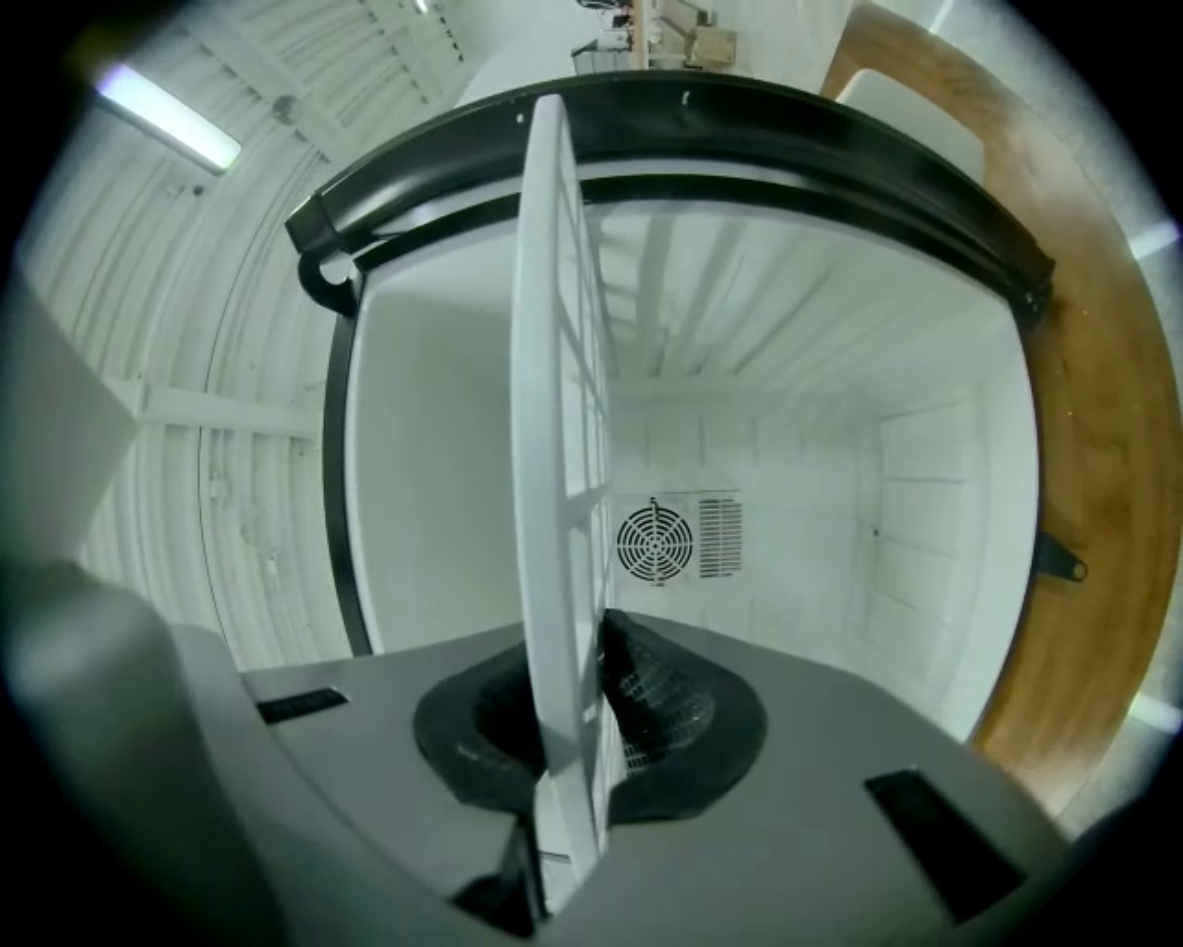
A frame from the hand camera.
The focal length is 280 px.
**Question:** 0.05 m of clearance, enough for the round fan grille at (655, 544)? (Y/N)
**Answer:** N

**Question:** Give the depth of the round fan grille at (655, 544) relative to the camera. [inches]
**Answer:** Somewhere near 11.3 in.

